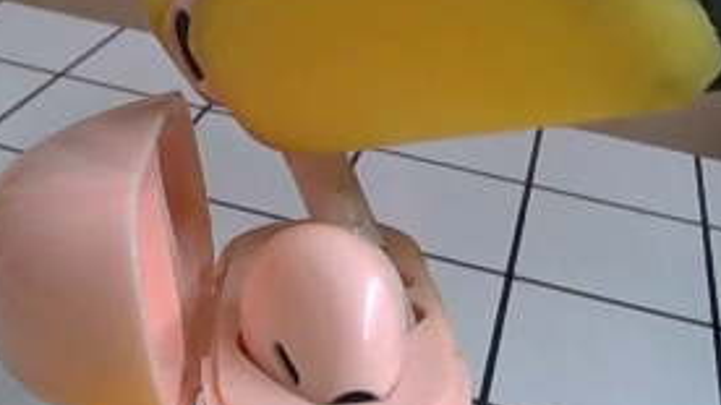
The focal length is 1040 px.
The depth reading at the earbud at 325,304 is 2.9 inches.
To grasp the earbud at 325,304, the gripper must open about 0.5 inches.
